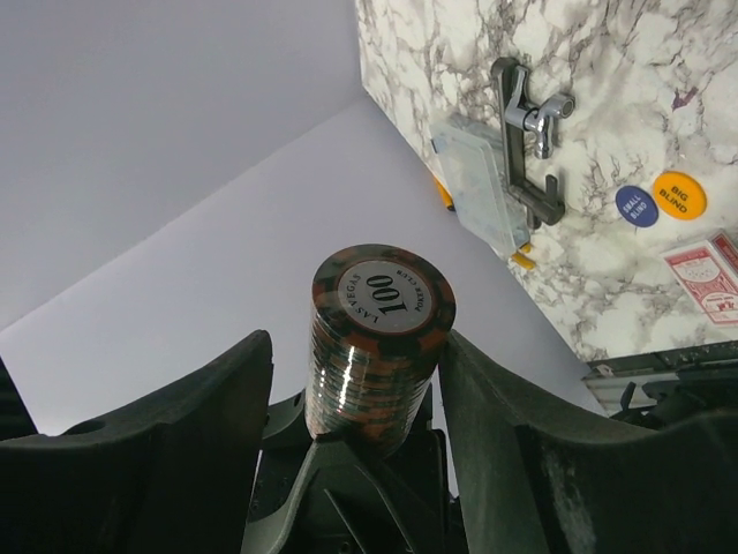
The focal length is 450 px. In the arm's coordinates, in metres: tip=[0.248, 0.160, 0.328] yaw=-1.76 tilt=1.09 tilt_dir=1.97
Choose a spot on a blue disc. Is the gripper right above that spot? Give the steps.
Blue disc: at (637, 204)
Going straight down, the gripper lands: right of the picture
Offset right in the picture ≈ 0.020 m (measured in the arm's xy plane; from this camera angle, the point appears left of the landing spot)
Offset up in the picture ≈ -0.284 m
Picture right, in the arm's axes = (cos(yaw), sin(yaw)) = (cos(-1.76), sin(-1.76)) = (-0.188, -0.982)
Picture up, in the arm's axes = (-sin(yaw), cos(yaw)) = (0.982, -0.188)
Move = offset right × picture right + offset up × picture up = 0.020 × (-0.188, -0.982) + (-0.284) × (0.982, -0.188) = (-0.283, 0.034) m
Goal = tip + move = (0.248, 0.160) + (-0.283, 0.034) = (-0.035, 0.194) m
Distance to move = √((-0.283)² + 0.034²) = 0.285 m
Lined up (within 0.02 m)? 0.285 ≥ 0.02, so no
